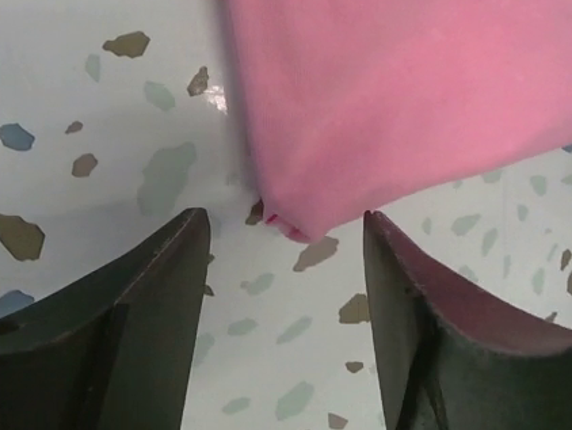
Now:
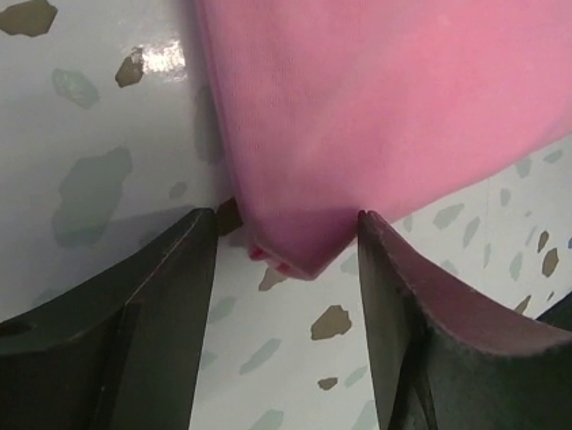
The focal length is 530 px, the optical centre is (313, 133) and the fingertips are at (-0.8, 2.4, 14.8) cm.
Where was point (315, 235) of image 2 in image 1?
[322, 217]
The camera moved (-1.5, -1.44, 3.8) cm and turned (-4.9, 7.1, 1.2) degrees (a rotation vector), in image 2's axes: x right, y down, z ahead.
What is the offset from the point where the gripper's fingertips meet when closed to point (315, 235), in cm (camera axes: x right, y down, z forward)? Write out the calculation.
Same point in image 1: (322, 217)
Lens distortion: small
With the camera's turn undone = (322, 217) rotated by (4.9, -7.1, -1.2) degrees = (258, 172)
Disparity in y = 172 - 235 = -63 px
Pixels from centre = 172 - 133 = 39 px
Depth = (focal length * move down - pixels from centre * move ahead) / disparity = (530 * (-1.44) - 39 * 3.8) / (-63) = (-763.2 - 148.2) / (-63) = -911.4 / (-63) = 14.5 cm
Right of the camera = (x - centre x) * depth / focal length = (315 - 313) * 14.5 / 530 = 0.1 cm
Down from the camera = (y - centre y) * depth / focal length = (235 - 133) * 14.5 / 530 = 2.8 cm
Offset = (right, down, depth) - fingertips = (0.1, 2.8, 14.5) - (-0.8, 2.4, 14.8) = (0.9, 0.4, -0.3) cm
Is that point where the fingertips would close? yes
